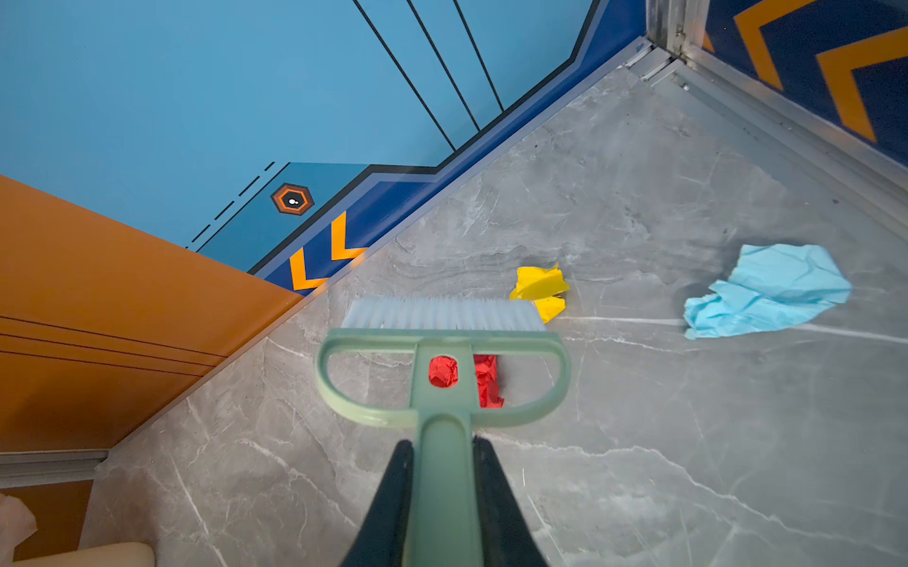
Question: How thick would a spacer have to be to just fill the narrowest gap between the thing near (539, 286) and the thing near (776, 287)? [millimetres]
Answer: 83

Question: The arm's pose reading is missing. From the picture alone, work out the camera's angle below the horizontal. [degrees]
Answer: 55

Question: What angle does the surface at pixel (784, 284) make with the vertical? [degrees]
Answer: 72

